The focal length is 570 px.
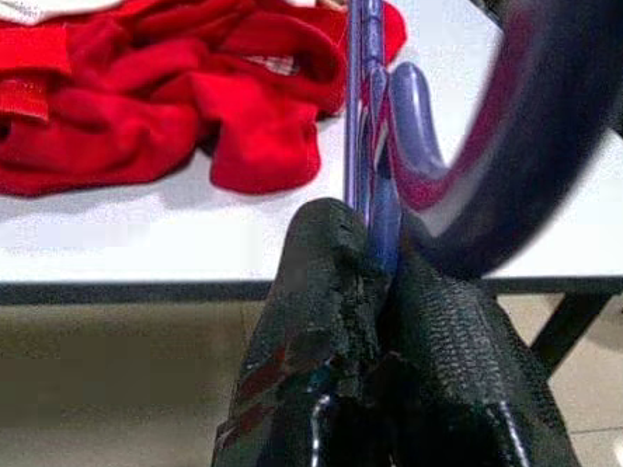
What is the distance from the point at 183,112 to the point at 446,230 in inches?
11.30

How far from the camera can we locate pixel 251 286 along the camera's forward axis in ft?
0.942

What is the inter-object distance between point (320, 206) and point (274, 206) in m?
0.245

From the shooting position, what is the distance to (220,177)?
13.01 inches

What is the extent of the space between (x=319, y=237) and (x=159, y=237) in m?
0.228

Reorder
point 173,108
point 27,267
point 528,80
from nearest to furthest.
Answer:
point 528,80 < point 27,267 < point 173,108

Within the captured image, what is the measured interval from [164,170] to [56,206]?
5.9 centimetres

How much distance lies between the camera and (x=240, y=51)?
380 mm

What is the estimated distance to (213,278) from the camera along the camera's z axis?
0.281 m

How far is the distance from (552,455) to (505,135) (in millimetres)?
31

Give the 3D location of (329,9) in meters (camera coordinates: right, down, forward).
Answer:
(0.012, -0.158, 0.391)

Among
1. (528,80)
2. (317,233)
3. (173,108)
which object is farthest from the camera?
(173,108)

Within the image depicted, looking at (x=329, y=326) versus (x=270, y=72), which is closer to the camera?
(x=329, y=326)

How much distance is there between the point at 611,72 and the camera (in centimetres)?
4.8

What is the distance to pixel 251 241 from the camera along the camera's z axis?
11.98 inches

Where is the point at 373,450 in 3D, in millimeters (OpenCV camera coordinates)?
(7, 23, 63)

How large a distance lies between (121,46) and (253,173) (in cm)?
10.3

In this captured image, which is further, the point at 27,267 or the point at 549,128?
the point at 27,267

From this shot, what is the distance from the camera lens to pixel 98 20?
1.002 ft

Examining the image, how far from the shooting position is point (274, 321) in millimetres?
69

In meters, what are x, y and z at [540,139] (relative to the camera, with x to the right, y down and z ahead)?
(0.021, -0.009, 0.051)

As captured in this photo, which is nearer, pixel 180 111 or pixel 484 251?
pixel 484 251

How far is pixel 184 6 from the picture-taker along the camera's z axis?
348mm
